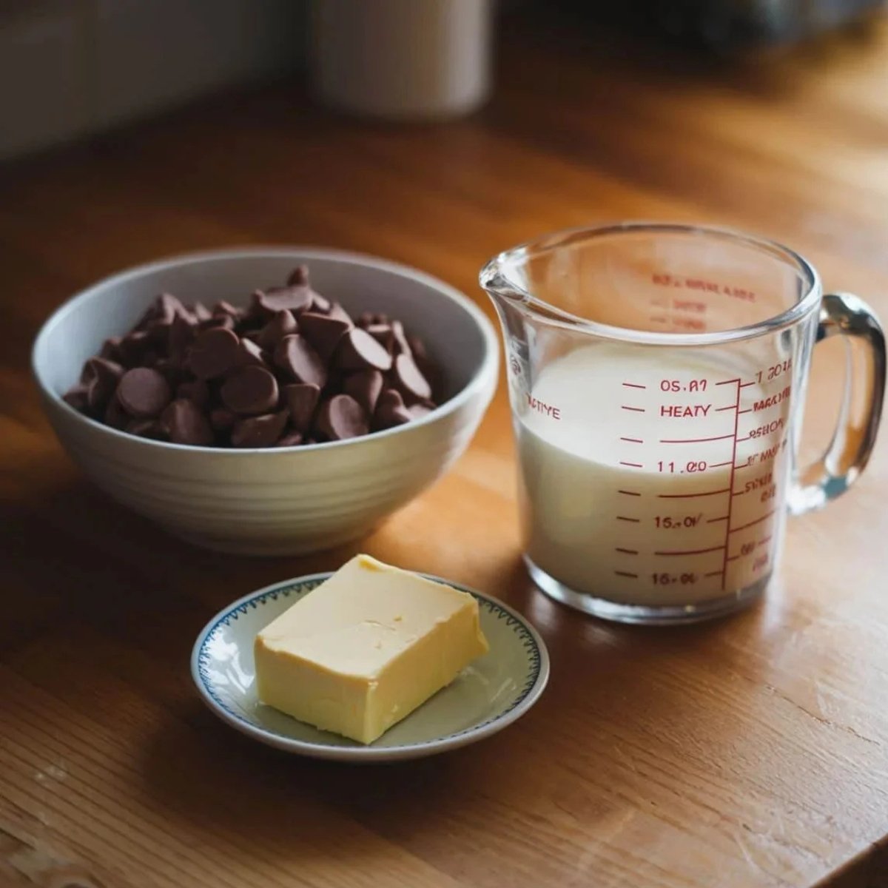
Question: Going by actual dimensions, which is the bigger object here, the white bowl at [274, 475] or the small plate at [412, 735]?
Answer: the white bowl

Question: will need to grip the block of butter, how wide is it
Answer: ~4.7 centimeters

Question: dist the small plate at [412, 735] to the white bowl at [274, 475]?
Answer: ~10.2 centimeters

